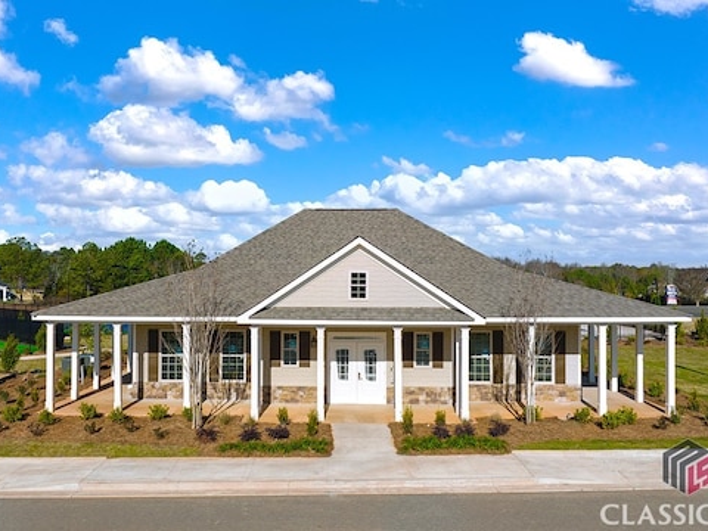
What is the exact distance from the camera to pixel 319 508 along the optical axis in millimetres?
13364

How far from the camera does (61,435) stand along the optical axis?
60.2 feet

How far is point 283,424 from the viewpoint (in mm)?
19578

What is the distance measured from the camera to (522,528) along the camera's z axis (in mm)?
12428

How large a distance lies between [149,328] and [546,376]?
46.7 feet

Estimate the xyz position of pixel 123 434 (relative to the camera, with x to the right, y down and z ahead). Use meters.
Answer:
(-6.52, 4.78, 18.43)

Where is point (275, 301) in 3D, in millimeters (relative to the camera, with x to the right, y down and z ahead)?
(-2594, 1189, 21706)

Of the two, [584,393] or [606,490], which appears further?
[584,393]

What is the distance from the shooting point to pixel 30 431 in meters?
18.5

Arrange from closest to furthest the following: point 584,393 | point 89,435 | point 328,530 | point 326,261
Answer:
point 328,530 → point 89,435 → point 326,261 → point 584,393

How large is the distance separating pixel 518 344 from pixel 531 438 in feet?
11.0

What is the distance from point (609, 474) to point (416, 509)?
17.3ft

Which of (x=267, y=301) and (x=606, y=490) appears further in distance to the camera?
(x=267, y=301)

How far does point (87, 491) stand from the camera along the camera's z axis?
46.1 feet

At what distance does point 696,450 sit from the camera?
1807cm

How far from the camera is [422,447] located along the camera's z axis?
1754 cm

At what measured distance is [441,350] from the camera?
23.5m

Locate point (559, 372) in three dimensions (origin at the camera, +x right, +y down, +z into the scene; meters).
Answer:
(7.26, 3.79, 24.10)

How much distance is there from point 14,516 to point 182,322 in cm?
914

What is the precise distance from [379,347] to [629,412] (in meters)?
8.03

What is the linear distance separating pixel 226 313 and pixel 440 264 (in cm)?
912

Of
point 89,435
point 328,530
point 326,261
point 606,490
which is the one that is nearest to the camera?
point 328,530

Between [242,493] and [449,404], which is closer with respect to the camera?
[242,493]
